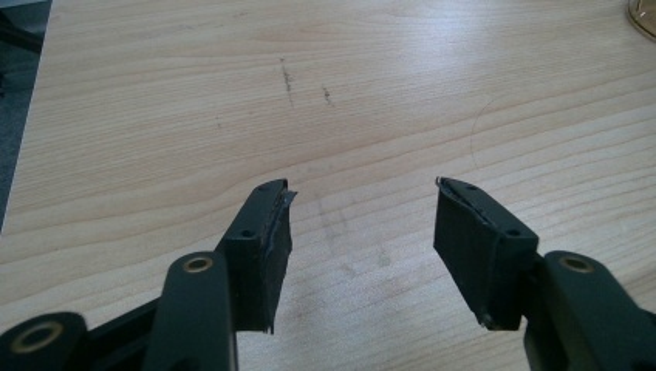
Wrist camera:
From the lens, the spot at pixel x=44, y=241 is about 0.15 metres away.
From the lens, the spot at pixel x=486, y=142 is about 0.18 metres away.
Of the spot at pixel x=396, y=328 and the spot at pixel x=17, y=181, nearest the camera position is the spot at pixel x=396, y=328.
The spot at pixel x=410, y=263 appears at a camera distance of 0.15 metres.
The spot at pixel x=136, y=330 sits 0.07 metres from the camera.
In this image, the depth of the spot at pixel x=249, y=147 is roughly 0.18 metres.
